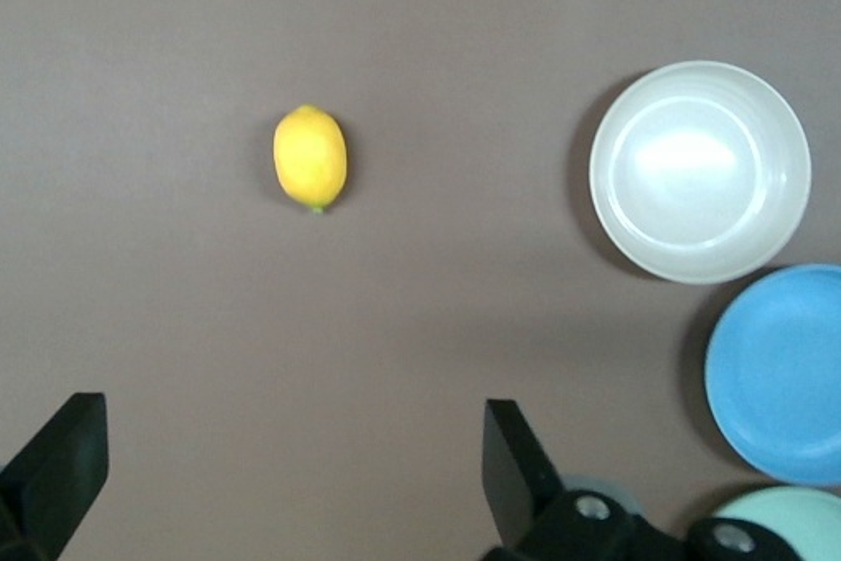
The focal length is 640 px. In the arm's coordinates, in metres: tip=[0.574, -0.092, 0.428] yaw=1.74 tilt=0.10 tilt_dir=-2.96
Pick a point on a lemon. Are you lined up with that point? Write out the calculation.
Lemon: at (307, 141)
Going straight down, the gripper lands at: (327, 263)
Offset right in the image ≈ -0.013 m
Offset up in the image ≈ 0.108 m
Image right, in the arm's axes = (cos(yaw), sin(yaw)) = (cos(1.74), sin(1.74)) = (-0.168, 0.986)
Image up, in the arm's axes = (-sin(yaw), cos(yaw)) = (-0.986, -0.168)
Move = offset right × image right + offset up × image up = -0.013 × (-0.168, 0.986) + 0.108 × (-0.986, -0.168) = (-0.104, -0.031) m
Goal = tip + move = (0.574, -0.092) + (-0.104, -0.031) = (0.470, -0.123) m
Length of the move = √((-0.104)² + (-0.031)²) = 0.109 m
Lined up (within 0.02 m)? 0.109 ≥ 0.02, so no
